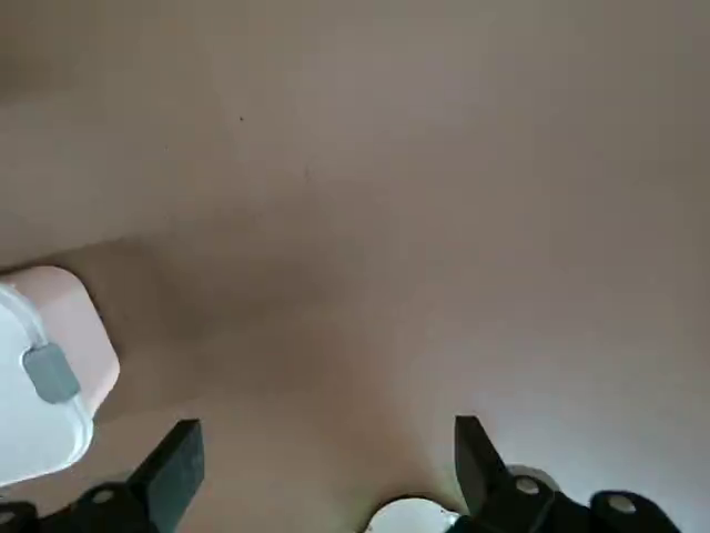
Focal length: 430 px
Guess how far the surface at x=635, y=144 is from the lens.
about 551 mm
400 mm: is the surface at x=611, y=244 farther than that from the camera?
yep
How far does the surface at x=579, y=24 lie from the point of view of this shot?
about 507 mm
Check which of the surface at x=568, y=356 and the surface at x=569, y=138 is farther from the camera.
the surface at x=568, y=356
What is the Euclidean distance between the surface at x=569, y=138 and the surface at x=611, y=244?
about 163 mm
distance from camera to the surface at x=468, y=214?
about 571 mm
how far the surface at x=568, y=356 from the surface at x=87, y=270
about 697 mm
